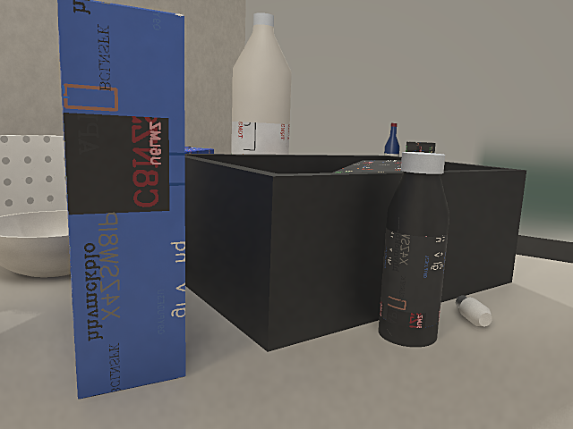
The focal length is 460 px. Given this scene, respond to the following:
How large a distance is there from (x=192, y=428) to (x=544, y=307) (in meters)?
0.333

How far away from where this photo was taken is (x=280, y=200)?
30.0 cm

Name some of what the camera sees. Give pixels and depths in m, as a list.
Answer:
- bottle (414, 253): 0.314 m
- box (124, 191): 0.249 m
- bowl (27, 249): 0.416 m
- plug (474, 311): 0.359 m

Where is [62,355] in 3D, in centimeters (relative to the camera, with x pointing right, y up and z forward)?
(-14.3, -9.0, 30.8)

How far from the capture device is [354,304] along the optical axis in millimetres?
354

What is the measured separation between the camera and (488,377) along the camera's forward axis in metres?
0.287

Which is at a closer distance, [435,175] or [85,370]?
[85,370]

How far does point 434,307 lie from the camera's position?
32.5 centimetres

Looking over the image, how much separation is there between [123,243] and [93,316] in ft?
0.138

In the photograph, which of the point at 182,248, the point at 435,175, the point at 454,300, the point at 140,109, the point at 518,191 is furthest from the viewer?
the point at 518,191

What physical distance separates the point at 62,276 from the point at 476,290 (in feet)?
1.314

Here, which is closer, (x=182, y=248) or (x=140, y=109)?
(x=140, y=109)

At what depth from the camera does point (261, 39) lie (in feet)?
2.203

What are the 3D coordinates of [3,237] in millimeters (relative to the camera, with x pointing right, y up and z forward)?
(-239, -19, 412)

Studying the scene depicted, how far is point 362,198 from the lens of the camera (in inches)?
13.33

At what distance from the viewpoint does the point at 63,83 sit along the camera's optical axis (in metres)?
0.229

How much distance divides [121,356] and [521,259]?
49.4cm

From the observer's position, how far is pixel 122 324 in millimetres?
262
